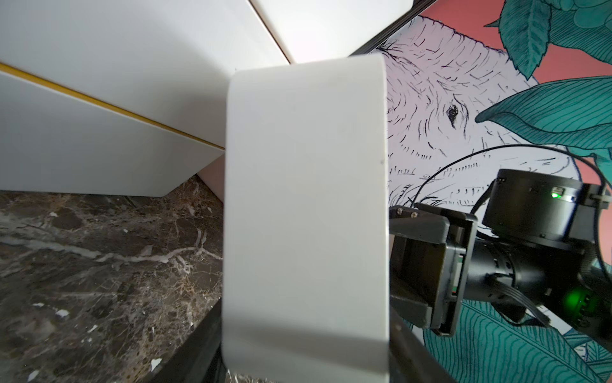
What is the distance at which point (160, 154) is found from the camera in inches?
6.87

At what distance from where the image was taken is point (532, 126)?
0.50 meters

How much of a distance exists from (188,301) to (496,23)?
0.87 meters

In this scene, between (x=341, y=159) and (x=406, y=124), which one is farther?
(x=406, y=124)

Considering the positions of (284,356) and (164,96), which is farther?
(164,96)

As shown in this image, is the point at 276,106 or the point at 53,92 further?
the point at 53,92

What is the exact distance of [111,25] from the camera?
0.09 metres

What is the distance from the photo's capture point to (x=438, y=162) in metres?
0.57

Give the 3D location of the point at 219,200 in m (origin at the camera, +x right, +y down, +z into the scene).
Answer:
(-0.120, 0.021, 0.319)

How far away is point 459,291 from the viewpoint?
169 millimetres

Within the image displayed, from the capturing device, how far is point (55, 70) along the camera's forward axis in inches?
3.77

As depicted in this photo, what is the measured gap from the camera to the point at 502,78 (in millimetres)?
535

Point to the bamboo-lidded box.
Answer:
(304,199)

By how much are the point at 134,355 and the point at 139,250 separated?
74 millimetres

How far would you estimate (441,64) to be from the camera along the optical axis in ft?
1.95

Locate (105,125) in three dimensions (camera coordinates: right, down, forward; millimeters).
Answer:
(-117, -34, 129)

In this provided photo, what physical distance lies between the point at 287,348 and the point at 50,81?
0.489 ft

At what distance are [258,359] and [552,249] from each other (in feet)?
0.90
